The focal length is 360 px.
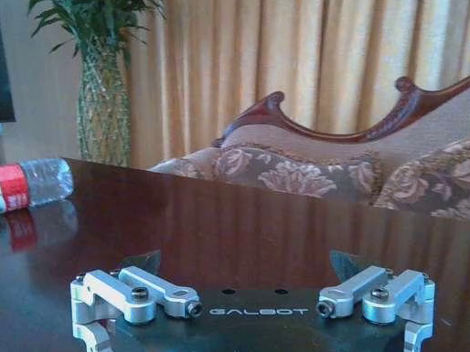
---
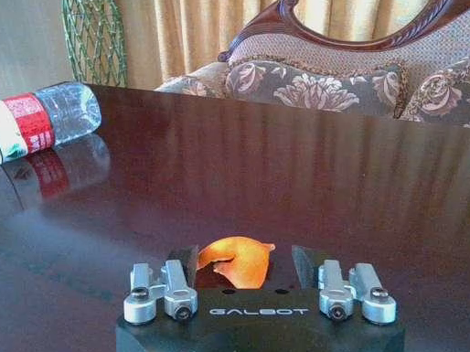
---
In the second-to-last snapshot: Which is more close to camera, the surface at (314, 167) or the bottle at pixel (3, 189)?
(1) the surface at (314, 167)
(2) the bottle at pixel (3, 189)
2
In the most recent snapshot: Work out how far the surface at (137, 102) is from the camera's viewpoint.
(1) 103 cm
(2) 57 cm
2
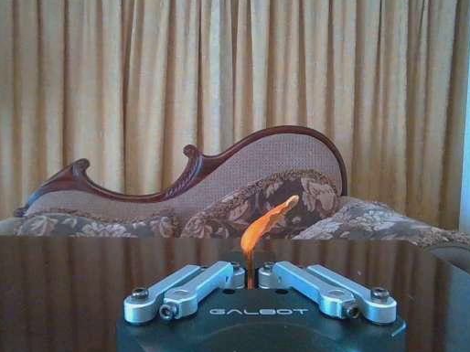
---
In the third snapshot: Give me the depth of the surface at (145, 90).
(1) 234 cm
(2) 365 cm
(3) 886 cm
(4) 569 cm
1
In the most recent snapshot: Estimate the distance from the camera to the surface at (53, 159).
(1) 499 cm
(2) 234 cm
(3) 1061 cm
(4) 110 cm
2
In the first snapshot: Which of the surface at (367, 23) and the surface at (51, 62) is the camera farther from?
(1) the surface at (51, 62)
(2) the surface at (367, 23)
1
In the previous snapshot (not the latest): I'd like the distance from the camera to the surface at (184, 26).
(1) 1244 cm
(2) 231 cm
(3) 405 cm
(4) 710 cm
2
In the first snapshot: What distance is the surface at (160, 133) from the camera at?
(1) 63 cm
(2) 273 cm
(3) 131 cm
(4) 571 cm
2
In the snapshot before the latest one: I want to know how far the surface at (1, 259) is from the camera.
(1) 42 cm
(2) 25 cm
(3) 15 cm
2
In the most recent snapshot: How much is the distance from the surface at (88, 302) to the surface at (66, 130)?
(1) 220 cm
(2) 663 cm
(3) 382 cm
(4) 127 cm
1
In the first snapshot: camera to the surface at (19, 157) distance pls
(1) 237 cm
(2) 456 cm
1
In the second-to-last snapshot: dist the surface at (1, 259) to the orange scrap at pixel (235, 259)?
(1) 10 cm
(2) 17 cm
2
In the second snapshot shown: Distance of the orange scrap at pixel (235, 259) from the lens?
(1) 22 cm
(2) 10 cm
1
